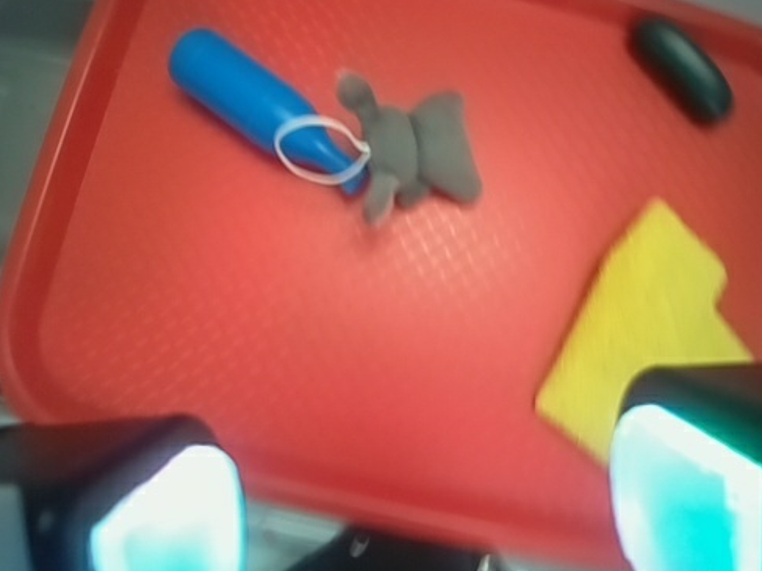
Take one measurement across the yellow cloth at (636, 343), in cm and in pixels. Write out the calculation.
Physical size ≈ 11.5 cm
Edges: (556, 424), (718, 262)
Size in pixels = √((718 − 556)² + (424 − 262)²) = 229 px
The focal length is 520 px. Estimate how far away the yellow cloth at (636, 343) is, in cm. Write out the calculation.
Depth = focal length × physical size ÷ size in pixels = 520 × 11.5 ÷ 229 = 26.1 cm
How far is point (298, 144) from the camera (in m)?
0.235
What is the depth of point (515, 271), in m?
0.264
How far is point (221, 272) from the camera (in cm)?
25.0
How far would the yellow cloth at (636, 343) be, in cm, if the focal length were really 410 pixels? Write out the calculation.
Depth = focal length × physical size ÷ size in pixels = 410 × 11.5 ÷ 229 = 20.6 cm
